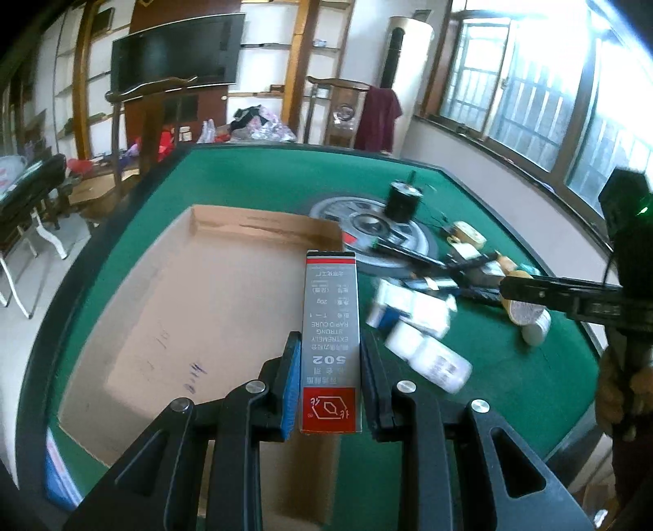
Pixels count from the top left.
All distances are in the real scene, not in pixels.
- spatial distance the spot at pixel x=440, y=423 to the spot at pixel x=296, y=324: 18.9 cm.
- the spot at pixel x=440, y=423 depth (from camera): 6.0 cm.
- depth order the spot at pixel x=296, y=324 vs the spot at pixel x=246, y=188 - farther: The spot at pixel x=246, y=188.
